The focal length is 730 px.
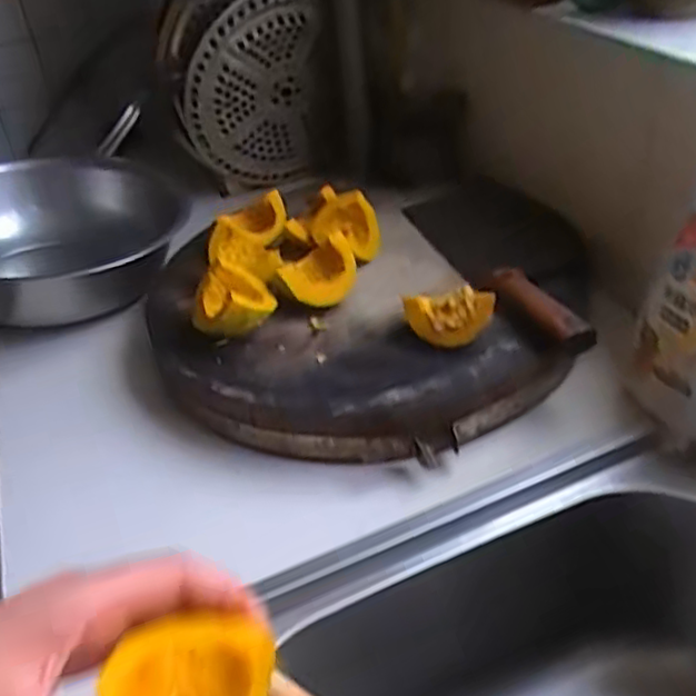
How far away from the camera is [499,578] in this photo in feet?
1.656

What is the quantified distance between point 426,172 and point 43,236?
0.442 metres

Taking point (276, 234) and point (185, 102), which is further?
point (185, 102)

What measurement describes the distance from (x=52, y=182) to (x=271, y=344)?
0.404 meters

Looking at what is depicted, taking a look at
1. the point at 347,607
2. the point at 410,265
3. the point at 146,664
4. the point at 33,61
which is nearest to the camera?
the point at 146,664

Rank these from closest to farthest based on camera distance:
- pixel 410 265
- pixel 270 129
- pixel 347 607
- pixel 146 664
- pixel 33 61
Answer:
pixel 146 664, pixel 347 607, pixel 410 265, pixel 270 129, pixel 33 61

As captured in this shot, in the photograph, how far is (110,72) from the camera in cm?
110.1

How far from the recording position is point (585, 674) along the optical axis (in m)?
0.551

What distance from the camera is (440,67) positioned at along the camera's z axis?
0.815 m

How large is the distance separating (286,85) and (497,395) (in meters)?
0.513

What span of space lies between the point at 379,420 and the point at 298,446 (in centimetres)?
6.4

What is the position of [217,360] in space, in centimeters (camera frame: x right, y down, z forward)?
(-10.4, 1.0, 57.6)

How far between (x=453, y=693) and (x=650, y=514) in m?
0.201

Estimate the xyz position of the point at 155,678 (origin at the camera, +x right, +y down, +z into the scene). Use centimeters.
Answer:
(-7.2, 12.4, 27.1)

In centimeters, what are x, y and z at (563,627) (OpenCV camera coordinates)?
(15.9, 20.7, 53.8)

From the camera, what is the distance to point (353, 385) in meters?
0.534

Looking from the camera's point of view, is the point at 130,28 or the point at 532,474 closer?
the point at 532,474

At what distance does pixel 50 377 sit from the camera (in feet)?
2.212

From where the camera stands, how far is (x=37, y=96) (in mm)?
1069

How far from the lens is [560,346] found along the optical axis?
52.6cm

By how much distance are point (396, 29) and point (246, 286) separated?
1.324 feet

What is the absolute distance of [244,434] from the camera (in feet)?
1.812

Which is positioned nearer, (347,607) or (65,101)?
(347,607)
